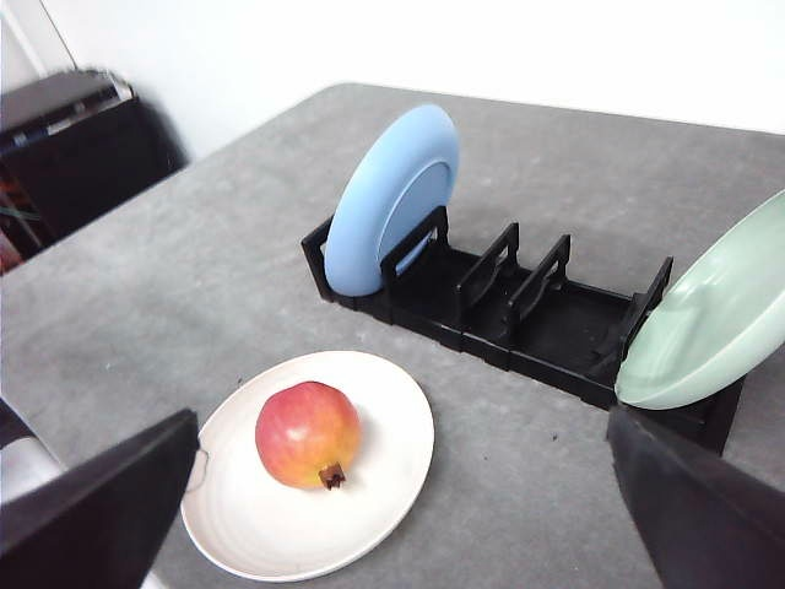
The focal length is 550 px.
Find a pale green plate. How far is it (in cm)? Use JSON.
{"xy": [718, 322], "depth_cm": 42.8}
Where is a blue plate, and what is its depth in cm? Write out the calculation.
Location: (405, 177)
Opposite edges: (327, 279), (450, 121)
Apparent size = sqrt((450 - 327)^2 + (279 - 121)^2) = 200 px
True size: about 18.5 cm
Depth = focal length * true size / apparent size = 550 * 18.5 / 200 = 50.9 cm
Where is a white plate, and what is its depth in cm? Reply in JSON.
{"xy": [265, 530], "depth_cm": 8.3}
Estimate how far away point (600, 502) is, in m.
0.08
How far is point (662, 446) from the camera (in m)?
0.09
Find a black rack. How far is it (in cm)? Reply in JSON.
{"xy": [543, 325], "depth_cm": 50.8}
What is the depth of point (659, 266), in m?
0.55
